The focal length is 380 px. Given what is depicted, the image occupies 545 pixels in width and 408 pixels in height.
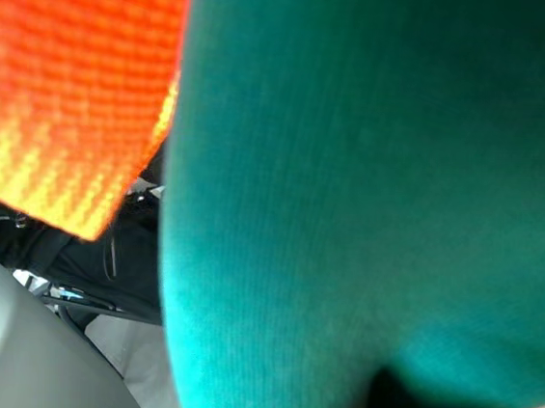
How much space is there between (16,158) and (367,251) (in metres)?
0.098

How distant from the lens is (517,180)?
0.160 feet

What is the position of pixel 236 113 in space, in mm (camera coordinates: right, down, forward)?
(-5, -12, 50)

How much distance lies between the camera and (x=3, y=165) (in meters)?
0.103

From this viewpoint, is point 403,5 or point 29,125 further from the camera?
point 29,125

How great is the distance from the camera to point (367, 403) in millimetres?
67

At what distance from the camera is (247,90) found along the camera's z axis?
0.049m

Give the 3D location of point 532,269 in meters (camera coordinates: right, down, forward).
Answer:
(0.037, 0.009, 0.053)

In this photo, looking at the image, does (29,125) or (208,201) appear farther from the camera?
(29,125)

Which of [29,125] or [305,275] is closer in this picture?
[305,275]

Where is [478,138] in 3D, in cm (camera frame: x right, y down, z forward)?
(2.6, -0.8, 4.8)

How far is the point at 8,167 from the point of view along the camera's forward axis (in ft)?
0.339

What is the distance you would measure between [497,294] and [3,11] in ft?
0.487

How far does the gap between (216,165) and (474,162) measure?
0.034 metres

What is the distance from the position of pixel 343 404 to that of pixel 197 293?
3.2 centimetres

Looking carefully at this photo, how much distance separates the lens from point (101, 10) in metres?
0.092

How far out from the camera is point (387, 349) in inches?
2.40

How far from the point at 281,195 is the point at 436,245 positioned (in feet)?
0.076

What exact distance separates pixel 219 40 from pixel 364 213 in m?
0.029

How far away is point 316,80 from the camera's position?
0.155 feet

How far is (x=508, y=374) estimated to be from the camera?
0.196 feet
